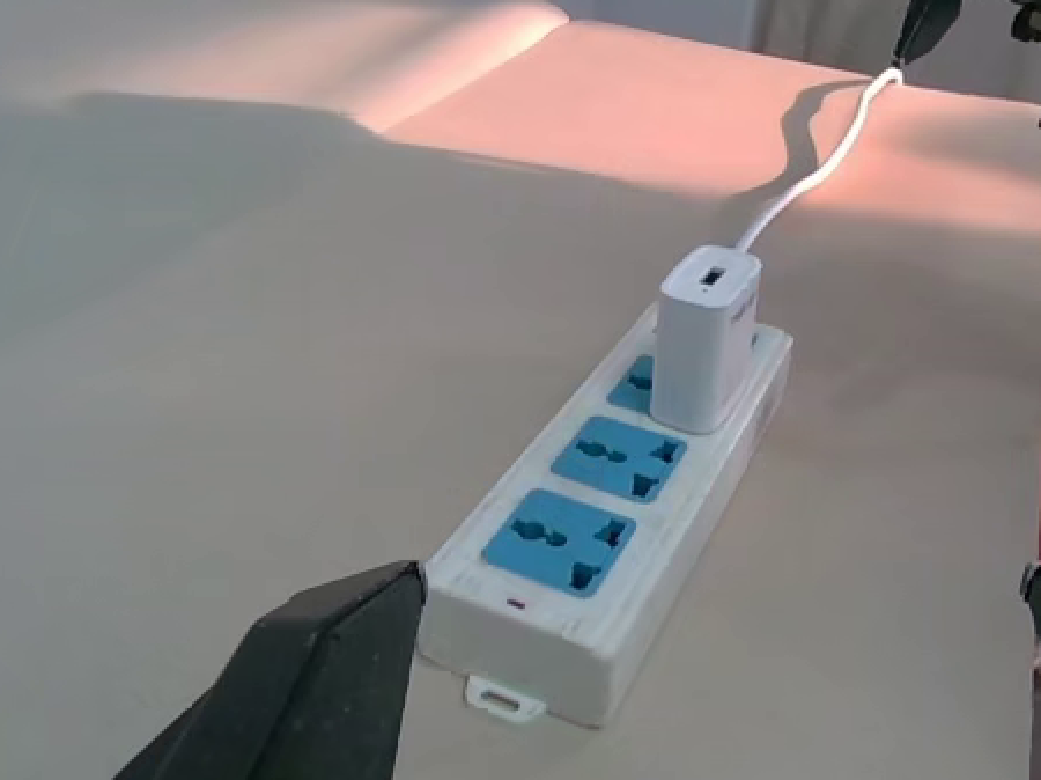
> depth from camera for the power strip
In mm, please.
251
> Range to the white charger located at [711, 292] in mm?
279
> How long is the white charger located at [711, 292] in reality in mm?
59
